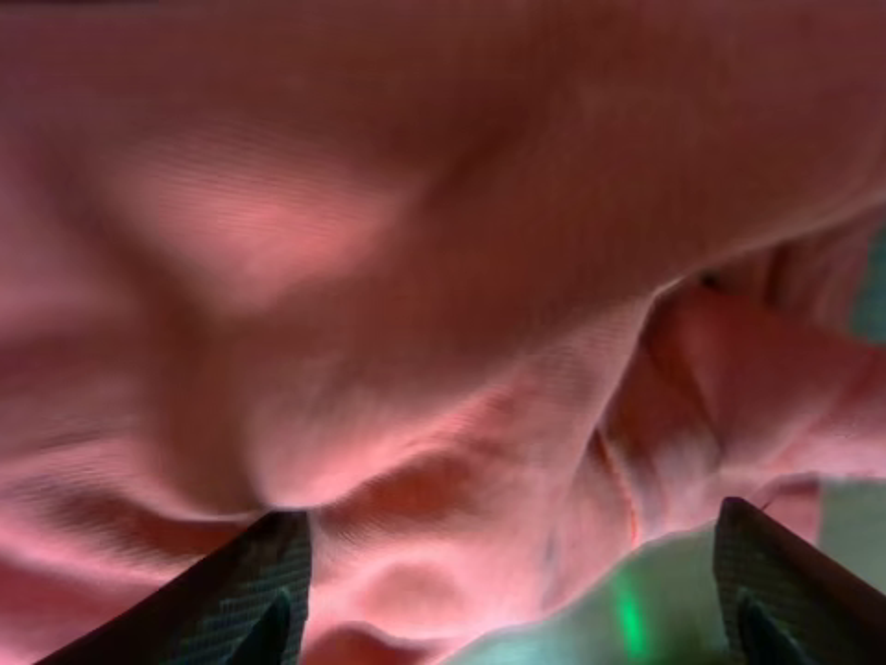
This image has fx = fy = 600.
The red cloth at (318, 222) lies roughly 57 mm from the fingertips.
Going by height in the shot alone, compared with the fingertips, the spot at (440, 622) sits lower.
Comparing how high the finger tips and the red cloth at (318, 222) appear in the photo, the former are lower.
